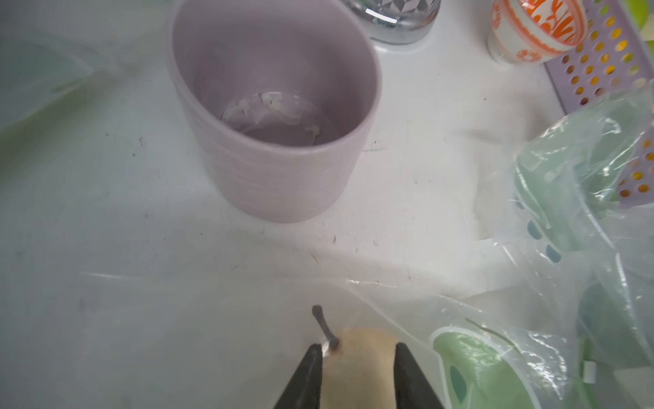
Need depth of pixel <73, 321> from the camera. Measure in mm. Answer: 124
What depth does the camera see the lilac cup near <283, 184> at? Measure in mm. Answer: 109
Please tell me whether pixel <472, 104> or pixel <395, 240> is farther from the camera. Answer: pixel <472, 104>
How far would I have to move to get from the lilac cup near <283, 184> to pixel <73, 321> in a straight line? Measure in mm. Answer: 138
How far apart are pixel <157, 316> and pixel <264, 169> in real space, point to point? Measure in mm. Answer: 113
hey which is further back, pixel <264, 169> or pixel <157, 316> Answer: pixel <157, 316>
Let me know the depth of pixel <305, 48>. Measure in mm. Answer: 133
